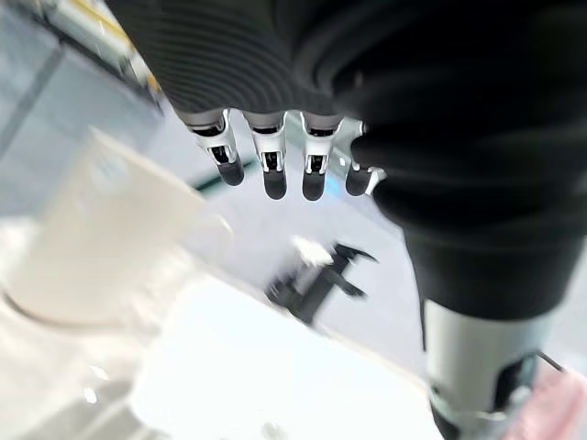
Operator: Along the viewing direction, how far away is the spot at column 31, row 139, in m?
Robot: Looks like 0.482 m.
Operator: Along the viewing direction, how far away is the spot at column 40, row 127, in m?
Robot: Looks like 0.485 m.
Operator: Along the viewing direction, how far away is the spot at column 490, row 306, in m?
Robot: Looks like 0.067 m.
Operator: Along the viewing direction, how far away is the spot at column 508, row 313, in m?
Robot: Looks like 0.066 m.
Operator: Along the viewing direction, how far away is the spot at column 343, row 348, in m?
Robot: Looks like 0.537 m.
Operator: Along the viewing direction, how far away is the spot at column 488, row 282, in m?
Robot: Looks like 0.063 m.
